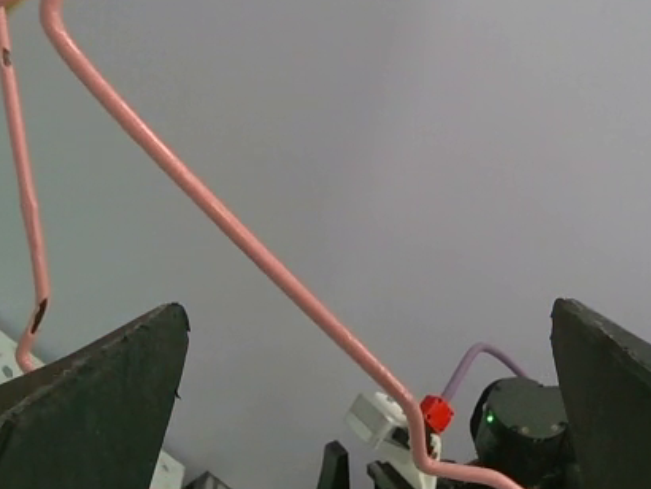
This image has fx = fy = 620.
Input: Say the depth of point (43, 46). Report lengths in cm. Leave out the unit.
Output: 62
Input: Estimate how far point (43, 46) lies from point (16, 53) in the physical scene. Report lengths in cm. Leave out the unit.
Output: 3
Input: Is point (340, 210) nearer the camera than point (642, 392), or is it the reverse?
Output: point (642, 392)
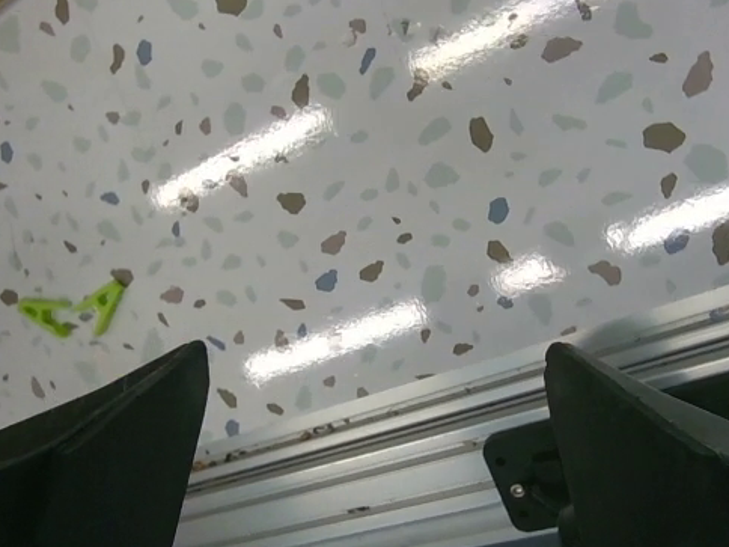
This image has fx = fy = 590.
Input: Say the depth of point (527, 180). Report lengths in cm. Leave out the unit.
Output: 34
Input: Estimate how far point (527, 180) lies from point (133, 425) in the physical scene. Report lengths in cm. Leave out the unit.
Output: 29
Input: Is point (213, 475) nearer the camera than point (704, 454), or is it the reverse?
Output: point (704, 454)
